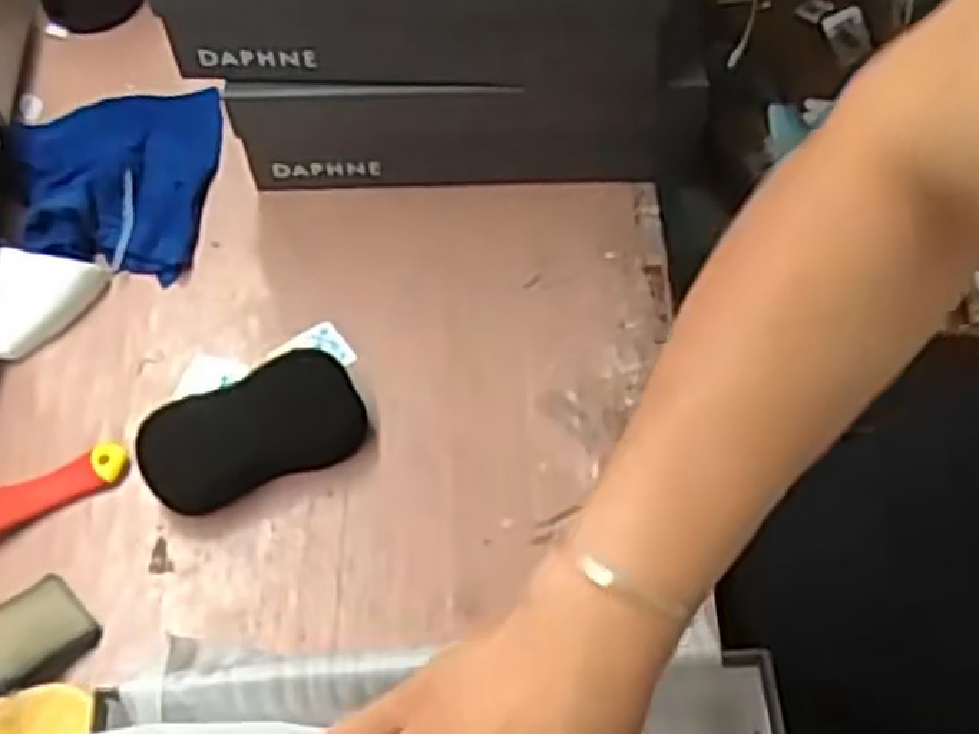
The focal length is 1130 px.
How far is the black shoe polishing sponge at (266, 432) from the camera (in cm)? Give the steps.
Edges: (145, 480), (358, 388)
Real size ≈ 13.6 cm
Size in the image = √((358 - 145)² + (480 - 388)²) = 232 px
Depth = focal length × real size / size in the image = 1130 × 13.6 / 232 = 66.2 cm
